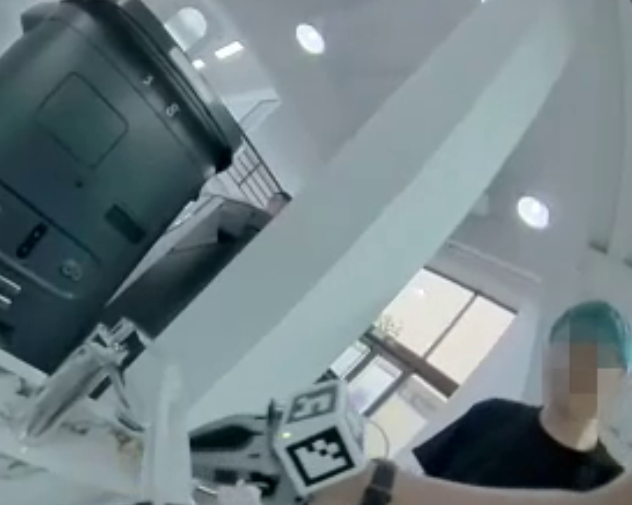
Give me the depth of the spot at (218, 357). about 1.9 ft
Please report the distance between the lens and the spot at (415, 432). about 15.9 ft
Camera distance of the spot at (413, 408)? about 16.8 ft
Give me the range from the camera to the spot at (480, 339). about 17.6 ft
